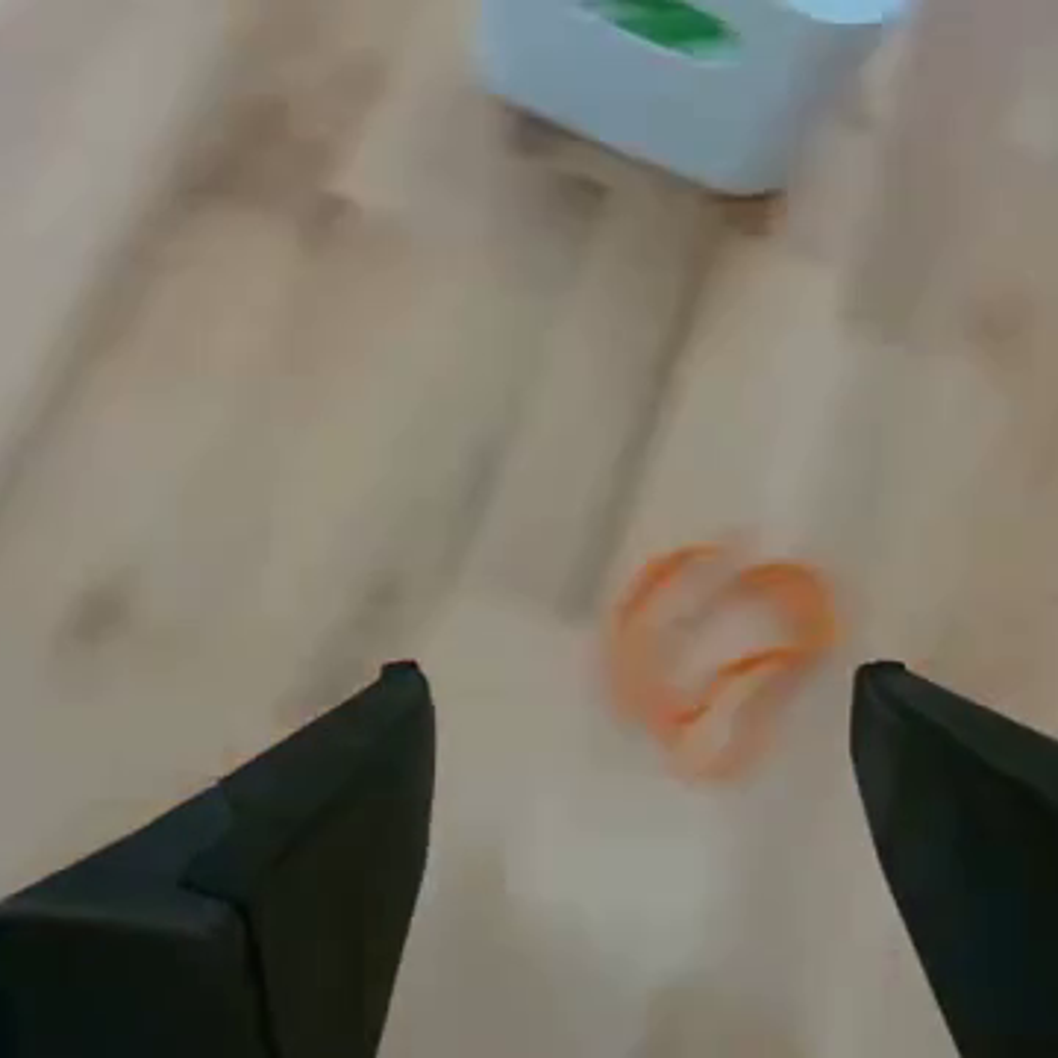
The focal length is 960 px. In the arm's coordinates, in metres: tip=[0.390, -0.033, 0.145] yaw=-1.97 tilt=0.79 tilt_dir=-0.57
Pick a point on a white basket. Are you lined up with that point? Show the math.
White basket: pixel (712, 116)
Where the gripper would land, going straight down: (509, 850)
Offset right in the picture ≈ 0.057 m
Offset up in the picture ≈ 0.220 m
Picture right, in the arm's axes = (cos(yaw), sin(yaw)) = (cos(-1.97), sin(-1.97)) = (-0.389, -0.921)
Picture up, in the arm's axes = (-sin(yaw), cos(yaw)) = (0.921, -0.389)
Move = offset right × picture right + offset up × picture up = 0.057 × (-0.389, -0.921) + 0.220 × (0.921, -0.389) = (0.180, -0.138) m
New position = tip + move = (0.390, -0.033) + (0.180, -0.138) = (0.570, -0.171) m
Length of the move = √(0.180² + (-0.138)²) = 0.227 m
Lined up (within 0.02 m)? 0.227 ≥ 0.02, so no
